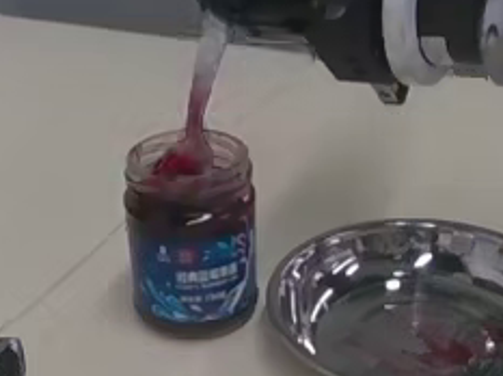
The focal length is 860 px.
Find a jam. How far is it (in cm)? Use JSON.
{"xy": [191, 221], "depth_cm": 34.3}
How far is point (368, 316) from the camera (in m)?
0.380
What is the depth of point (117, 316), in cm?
40.2
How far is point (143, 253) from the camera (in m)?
0.361
